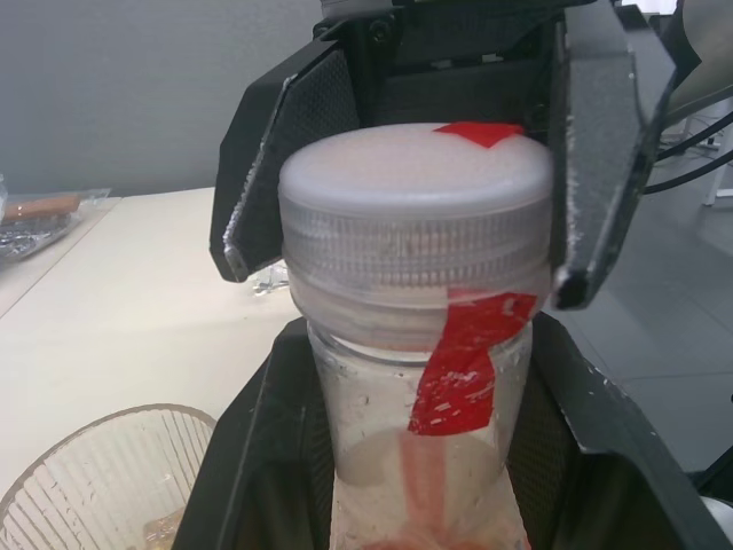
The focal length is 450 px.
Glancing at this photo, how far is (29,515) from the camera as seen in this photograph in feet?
0.47

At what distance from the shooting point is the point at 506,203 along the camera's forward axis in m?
0.05

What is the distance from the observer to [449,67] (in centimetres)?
9.8

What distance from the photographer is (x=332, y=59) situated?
0.308 ft

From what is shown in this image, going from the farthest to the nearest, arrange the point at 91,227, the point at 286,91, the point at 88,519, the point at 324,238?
1. the point at 91,227
2. the point at 88,519
3. the point at 286,91
4. the point at 324,238

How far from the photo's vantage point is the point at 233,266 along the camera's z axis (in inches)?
2.56

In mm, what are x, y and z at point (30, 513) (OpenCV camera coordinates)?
(-108, 77, 142)

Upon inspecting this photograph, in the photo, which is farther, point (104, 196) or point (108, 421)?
point (104, 196)

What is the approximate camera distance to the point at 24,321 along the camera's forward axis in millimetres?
384

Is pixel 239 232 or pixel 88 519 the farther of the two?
pixel 88 519

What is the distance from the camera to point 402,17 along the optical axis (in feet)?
0.32

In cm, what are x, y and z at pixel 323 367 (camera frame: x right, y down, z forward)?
(-0.6, 1.3, 6.4)

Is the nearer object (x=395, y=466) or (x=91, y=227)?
(x=395, y=466)

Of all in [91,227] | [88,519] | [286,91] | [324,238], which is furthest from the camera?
[91,227]

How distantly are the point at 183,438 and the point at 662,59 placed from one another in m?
0.18

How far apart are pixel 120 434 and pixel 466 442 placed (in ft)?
0.49

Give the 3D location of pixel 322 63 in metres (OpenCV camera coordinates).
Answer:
(-0.009, -0.041, 0.089)

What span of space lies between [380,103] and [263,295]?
0.31m

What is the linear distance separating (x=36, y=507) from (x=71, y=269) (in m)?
0.38

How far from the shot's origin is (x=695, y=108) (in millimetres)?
230

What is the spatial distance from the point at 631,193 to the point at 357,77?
0.07 m

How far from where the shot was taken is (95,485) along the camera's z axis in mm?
155
